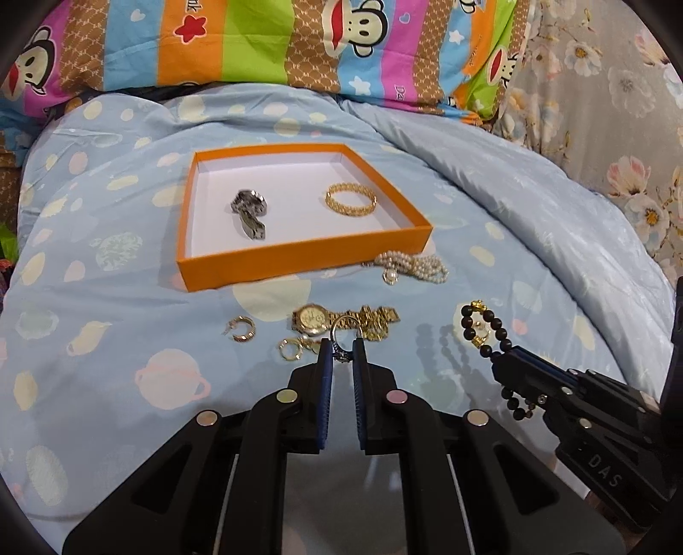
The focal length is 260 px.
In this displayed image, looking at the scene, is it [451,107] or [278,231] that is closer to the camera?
[278,231]

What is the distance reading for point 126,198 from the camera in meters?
0.222

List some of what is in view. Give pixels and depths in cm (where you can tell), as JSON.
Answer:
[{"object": "orange tray", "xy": [299, 255], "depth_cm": 18.1}, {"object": "gold watch", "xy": [341, 319], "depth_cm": 17.4}, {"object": "silver ring", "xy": [341, 341]}]

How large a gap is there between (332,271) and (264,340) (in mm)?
76

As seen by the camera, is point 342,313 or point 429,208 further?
point 429,208

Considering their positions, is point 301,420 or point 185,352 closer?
point 301,420

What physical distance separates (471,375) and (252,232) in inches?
8.02

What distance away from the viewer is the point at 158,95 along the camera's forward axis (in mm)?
358

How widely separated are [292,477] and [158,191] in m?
0.305

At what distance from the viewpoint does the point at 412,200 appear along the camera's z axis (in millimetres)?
320

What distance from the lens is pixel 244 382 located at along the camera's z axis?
0.134 metres

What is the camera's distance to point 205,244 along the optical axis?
0.200m

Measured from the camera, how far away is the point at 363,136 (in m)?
0.445

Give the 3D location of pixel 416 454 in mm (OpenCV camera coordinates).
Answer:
(19, 45, 53)

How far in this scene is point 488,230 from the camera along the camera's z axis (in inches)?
12.29

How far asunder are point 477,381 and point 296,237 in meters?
0.187

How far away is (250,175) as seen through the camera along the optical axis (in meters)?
0.290

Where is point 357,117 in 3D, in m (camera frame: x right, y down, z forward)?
(0.039, -0.377, 0.537)
